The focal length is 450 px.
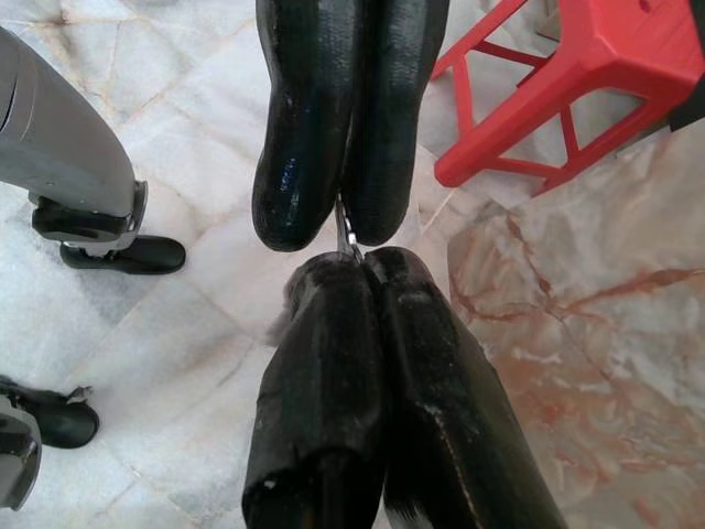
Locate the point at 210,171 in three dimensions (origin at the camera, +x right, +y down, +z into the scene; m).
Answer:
(-0.239, -0.146, 0.767)

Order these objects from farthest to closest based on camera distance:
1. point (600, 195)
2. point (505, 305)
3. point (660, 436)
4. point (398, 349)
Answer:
point (505, 305), point (600, 195), point (660, 436), point (398, 349)

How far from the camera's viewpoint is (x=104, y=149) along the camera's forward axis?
35.0 centimetres

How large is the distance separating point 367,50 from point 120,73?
0.831 metres

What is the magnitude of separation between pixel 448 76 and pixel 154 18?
25.79 inches

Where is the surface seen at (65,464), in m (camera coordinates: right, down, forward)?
(-0.377, 0.277, 0.589)

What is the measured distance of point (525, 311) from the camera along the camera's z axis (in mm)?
575

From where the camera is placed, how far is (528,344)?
565 mm

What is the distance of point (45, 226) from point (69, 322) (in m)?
0.307

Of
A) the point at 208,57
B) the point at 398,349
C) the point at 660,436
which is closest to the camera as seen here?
the point at 398,349

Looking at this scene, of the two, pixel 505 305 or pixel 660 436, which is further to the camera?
pixel 505 305

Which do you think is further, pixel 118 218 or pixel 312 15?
pixel 118 218

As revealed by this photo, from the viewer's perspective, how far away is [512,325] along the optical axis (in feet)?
1.949

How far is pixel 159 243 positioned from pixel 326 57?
65.3cm

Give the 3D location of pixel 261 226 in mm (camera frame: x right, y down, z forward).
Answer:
(-19, -6, 97)

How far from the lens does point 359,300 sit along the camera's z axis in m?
0.073

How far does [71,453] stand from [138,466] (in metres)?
0.087

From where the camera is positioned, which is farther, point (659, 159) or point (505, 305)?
point (505, 305)

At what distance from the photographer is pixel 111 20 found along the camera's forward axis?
0.790 metres

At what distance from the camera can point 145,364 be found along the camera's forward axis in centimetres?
65.2

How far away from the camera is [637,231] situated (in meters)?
0.443

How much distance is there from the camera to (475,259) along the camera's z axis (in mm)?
690

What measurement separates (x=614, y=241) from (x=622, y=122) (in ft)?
1.650
